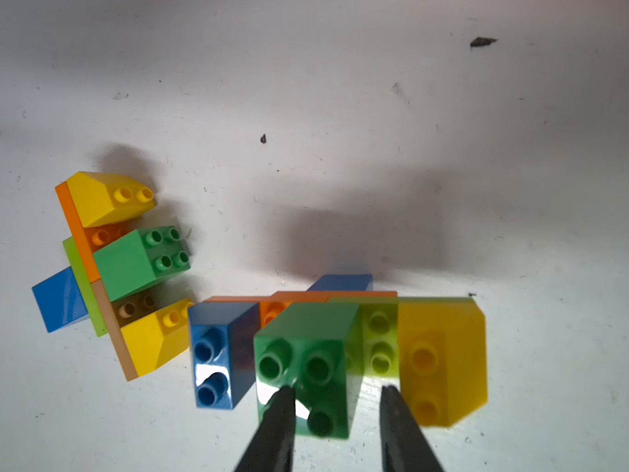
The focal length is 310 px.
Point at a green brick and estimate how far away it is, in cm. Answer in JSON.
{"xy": [146, 256], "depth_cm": 18.7}
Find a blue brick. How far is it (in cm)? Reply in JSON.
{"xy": [225, 325], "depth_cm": 11.3}
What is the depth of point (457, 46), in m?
0.174
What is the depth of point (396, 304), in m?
0.110
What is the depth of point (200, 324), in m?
0.115
